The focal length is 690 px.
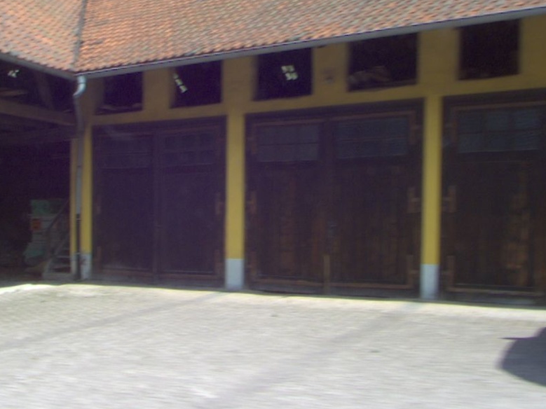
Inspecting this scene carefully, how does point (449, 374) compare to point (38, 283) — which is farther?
point (38, 283)

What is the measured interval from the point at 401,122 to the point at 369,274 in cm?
273

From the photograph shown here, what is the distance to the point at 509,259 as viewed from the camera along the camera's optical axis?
12.1 meters

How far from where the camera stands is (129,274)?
15.2 meters

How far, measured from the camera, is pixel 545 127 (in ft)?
39.3

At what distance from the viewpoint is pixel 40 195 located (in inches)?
920

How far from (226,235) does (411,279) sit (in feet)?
12.5

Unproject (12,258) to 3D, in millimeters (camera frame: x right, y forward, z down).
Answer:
(-8101, 20586, 1580)

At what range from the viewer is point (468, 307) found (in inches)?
473

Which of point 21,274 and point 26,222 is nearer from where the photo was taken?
point 21,274

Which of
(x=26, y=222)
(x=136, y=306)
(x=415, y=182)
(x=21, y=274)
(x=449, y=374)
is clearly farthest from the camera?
(x=26, y=222)

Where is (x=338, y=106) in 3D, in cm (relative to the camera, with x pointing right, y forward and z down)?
(119, 1345, -178)

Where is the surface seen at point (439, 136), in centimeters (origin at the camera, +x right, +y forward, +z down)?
(286, 1263, -112)

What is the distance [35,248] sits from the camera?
796 inches

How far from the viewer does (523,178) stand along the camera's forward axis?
12072mm

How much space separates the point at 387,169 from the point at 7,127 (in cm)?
916

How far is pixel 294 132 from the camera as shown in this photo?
1371 centimetres

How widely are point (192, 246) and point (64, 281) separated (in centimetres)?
372

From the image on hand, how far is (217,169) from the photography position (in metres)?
14.4

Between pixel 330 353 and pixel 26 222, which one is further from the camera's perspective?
pixel 26 222

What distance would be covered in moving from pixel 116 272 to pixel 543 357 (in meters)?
9.98

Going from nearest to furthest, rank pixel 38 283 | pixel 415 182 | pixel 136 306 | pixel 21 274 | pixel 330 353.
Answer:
1. pixel 330 353
2. pixel 136 306
3. pixel 415 182
4. pixel 38 283
5. pixel 21 274

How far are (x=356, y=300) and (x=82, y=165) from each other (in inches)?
280
